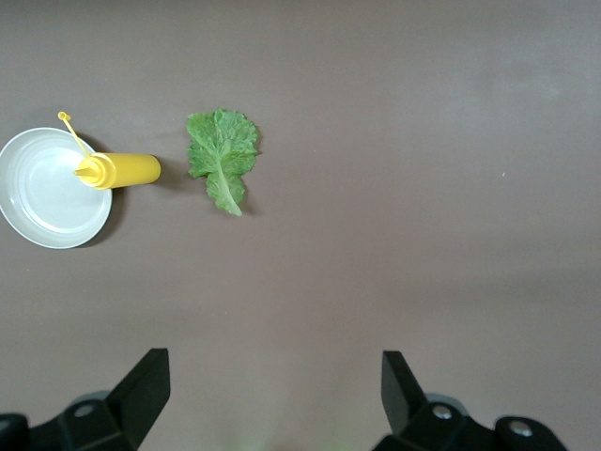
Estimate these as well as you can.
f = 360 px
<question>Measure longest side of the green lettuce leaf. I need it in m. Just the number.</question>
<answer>0.156</answer>
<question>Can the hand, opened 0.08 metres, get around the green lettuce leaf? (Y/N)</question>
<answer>N</answer>
